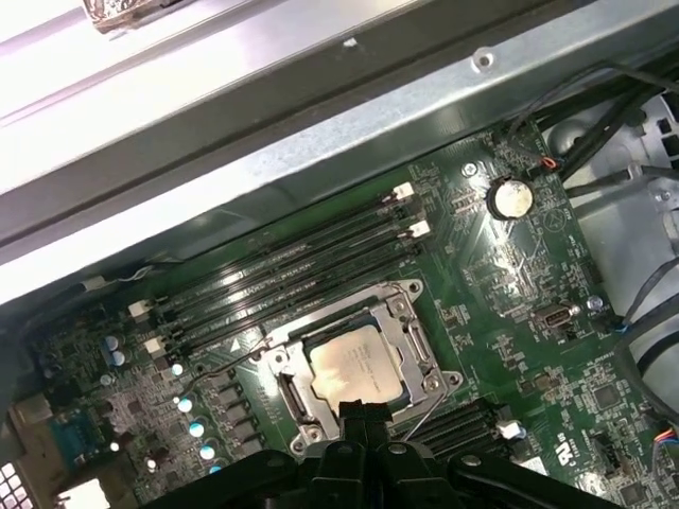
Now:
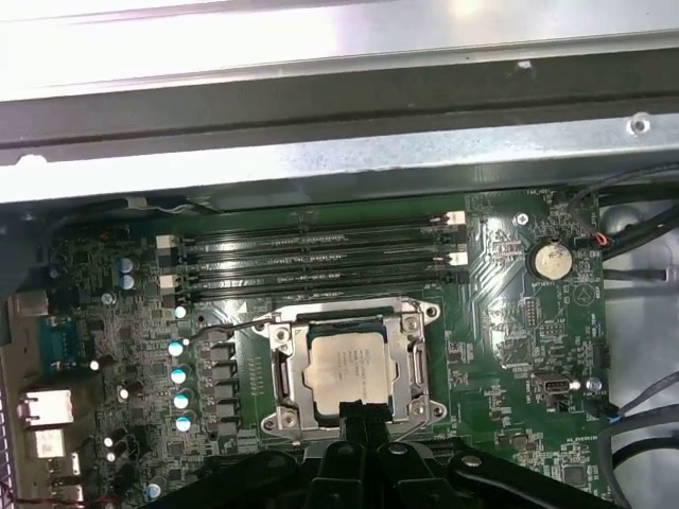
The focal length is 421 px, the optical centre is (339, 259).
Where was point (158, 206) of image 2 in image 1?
[118, 278]
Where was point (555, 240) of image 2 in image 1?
[507, 178]
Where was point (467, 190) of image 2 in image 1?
[407, 160]
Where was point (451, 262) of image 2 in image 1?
[414, 234]
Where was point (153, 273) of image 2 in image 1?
[140, 341]
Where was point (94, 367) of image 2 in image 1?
[115, 448]
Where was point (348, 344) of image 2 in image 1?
[345, 345]
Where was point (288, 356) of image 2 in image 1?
[292, 376]
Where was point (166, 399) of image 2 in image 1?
[193, 454]
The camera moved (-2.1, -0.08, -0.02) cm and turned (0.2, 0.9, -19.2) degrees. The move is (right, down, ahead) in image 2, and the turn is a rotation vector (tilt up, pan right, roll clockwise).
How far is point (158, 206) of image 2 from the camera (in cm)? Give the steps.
Match in image 1: (118, 278)
Lens distortion: small
Corrected for the turn = (118, 278) rotated by (-0.2, -0.9, 19.2) degrees = (116, 204)
Shift in x = 116 - 158 = -42 px
Pixels from centre = 116 - 339 = -223 px
Depth = (focal length · move right - pixels from centre · move ahead) / shift = (421 · (-2.1) - (-223) · (-0.02)) / (-42) = (-884.1 - 4.46) / (-42) = -888.56 / (-42) = 21.2 cm
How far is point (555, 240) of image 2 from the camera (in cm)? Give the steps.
Match in image 1: (507, 178)
Lens distortion: small
Corrected for the turn = (507, 178) rotated by (-0.2, -0.9, 19.2) degrees = (516, 238)
Shift in x = 516 - 555 = -39 px
Pixels from centre = 516 - 339 = 177 px
Depth = (focal length · move right - pixels from centre · move ahead) / shift = (421 · (-2.1) - 177 · (-0.02)) / (-39) = (-884.1 - (-3.54)) / (-39) = -880.56 / (-39) = 22.6 cm
